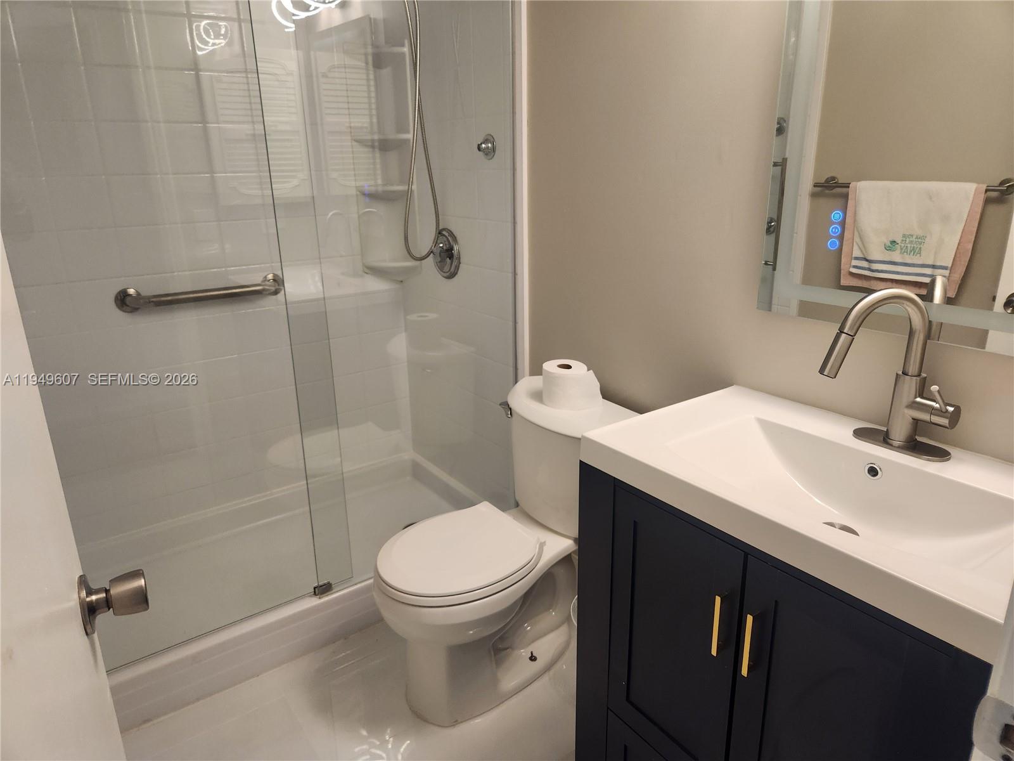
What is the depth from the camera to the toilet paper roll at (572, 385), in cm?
179.5
